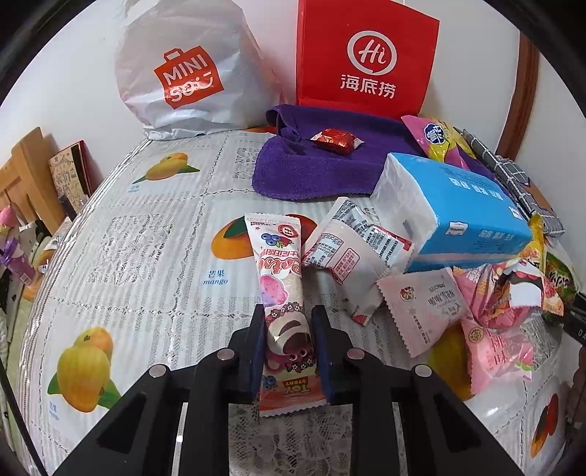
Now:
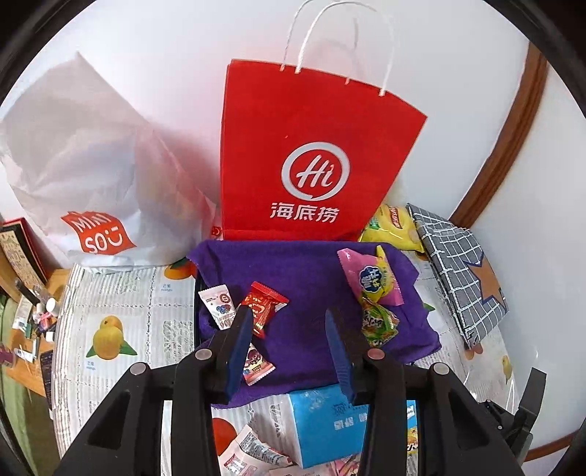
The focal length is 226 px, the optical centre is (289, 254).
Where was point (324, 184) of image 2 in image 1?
[380, 61]
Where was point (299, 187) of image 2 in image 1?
[362, 62]
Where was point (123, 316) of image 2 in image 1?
[192, 152]
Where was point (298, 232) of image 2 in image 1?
[365, 105]
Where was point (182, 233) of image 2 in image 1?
[264, 90]
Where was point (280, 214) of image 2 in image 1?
[349, 86]
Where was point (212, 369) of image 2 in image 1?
on the gripper
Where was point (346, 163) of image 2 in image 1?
[392, 47]
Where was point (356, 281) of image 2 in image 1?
[422, 137]
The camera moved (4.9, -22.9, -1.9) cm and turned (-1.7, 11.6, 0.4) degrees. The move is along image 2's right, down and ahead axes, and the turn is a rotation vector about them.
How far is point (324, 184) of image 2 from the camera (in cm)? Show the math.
In image 1: (380, 61)
Lens distortion: too large to triangulate
Estimated depth ~ 27.1 cm
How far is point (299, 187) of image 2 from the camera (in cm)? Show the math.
In image 1: (362, 62)
Lens distortion: too large to triangulate
Estimated depth ~ 27.2 cm
